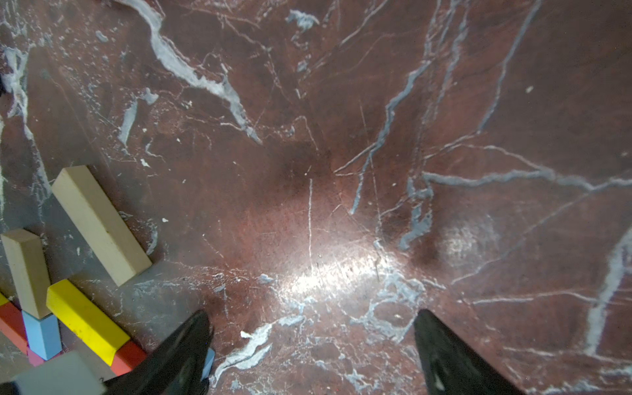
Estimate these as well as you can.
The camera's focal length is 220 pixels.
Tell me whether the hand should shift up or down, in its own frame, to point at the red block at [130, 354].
It's down.
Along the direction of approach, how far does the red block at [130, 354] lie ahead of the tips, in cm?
Close to 6.2 centimetres.
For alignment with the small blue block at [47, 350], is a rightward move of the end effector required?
no
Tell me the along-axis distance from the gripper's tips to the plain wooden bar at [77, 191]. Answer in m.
0.084 metres forward.
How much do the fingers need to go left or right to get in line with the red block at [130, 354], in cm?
Something like 17.4 centimetres to the left.
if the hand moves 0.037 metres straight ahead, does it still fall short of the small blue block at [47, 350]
yes
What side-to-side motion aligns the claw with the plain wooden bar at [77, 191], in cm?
Maybe 17.5 centimetres to the left.
